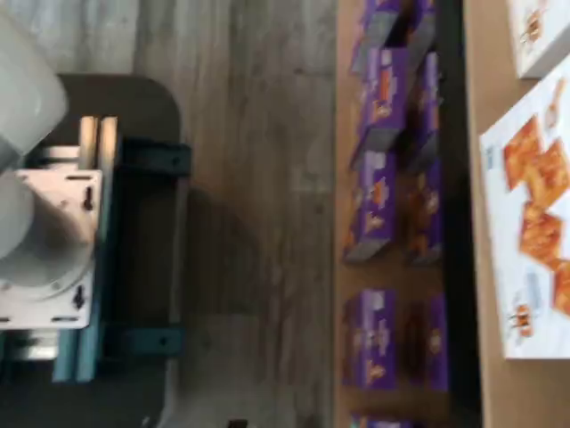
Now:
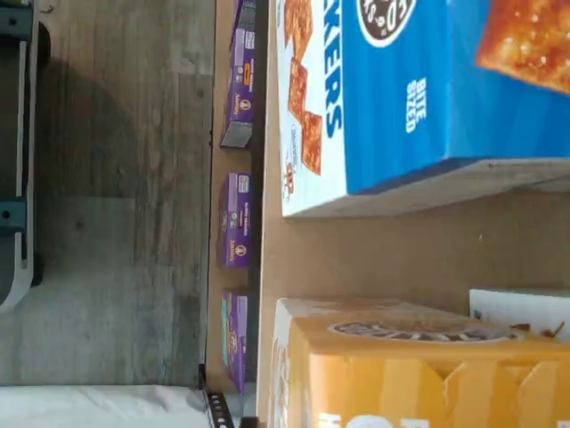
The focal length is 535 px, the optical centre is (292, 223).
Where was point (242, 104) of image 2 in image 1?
[375, 220]
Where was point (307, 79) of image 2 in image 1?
[563, 227]
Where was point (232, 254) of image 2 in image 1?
[369, 375]
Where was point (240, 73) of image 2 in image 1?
[370, 192]
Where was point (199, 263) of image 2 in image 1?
[321, 381]
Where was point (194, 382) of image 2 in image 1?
out of view
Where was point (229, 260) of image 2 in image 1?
[366, 382]
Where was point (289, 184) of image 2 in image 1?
[521, 326]
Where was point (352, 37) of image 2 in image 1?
out of view
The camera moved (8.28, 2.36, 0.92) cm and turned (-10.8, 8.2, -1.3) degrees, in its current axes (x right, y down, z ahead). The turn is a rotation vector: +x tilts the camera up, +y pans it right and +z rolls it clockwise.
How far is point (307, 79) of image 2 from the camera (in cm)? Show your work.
Same point in image 1: (563, 227)
Lens distortion: small
Corrected for the turn = (563, 227) rotated by (10.8, -8.2, 1.3) degrees = (477, 133)
Disparity in x = 477 - 307 = 170 px
Pixels from centre = 477 - 292 = 185 px
Depth = (focal length × move right - pixels from centre × move ahead) / disparity = (535 × 8.28 - 185 × 0.92) / 170 = (4429.8 - 170.2) / 170 = 4259.6 / 170 = 25.1 cm
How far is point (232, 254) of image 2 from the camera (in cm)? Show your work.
Same point in image 1: (369, 375)
Lens distortion: small
Corrected for the turn = (369, 375) rotated by (10.8, -8.2, 1.3) degrees = (288, 270)
Disparity in x = 288 - 232 = 56 px
Pixels from centre = 288 - 292 = -4 px
Depth = (focal length × move right - pixels from centre × move ahead) / disparity = (535 × 8.28 - (-4) × 0.92) / 56 = (4429.8 - (-3.68)) / 56 = 4433.48 / 56 = 79.2 cm
